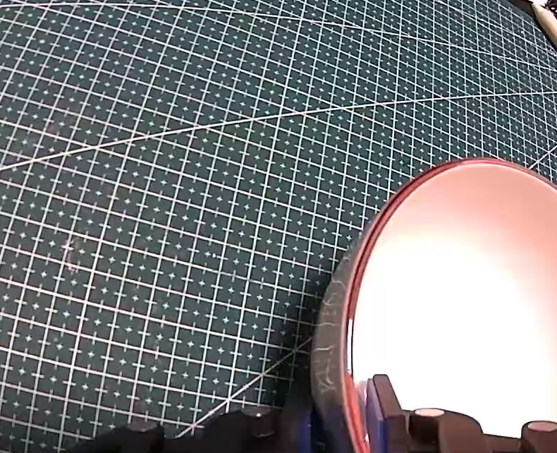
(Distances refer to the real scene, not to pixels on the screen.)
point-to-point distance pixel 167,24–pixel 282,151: 0.068 metres
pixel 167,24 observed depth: 0.195 metres
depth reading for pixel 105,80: 0.177 metres
